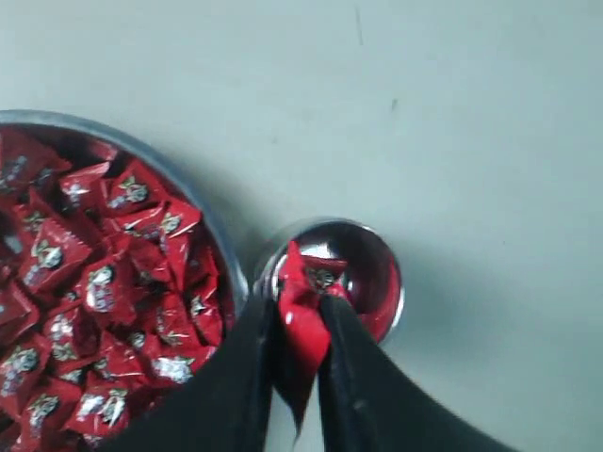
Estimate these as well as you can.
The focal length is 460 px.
Q1. In this picture, how far from the camera is the spot at 323,122? (in inches) Answer in JSON.
A1. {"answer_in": 11.8}

Q2. In this picture, how far from the camera is the spot at 34,98? (in inches) Answer in JSON.
A2. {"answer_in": 10.9}

Q3. In this picture, how far from the camera is the spot at 557,70? (in inches) Answer in JSON.
A3. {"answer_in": 12.8}

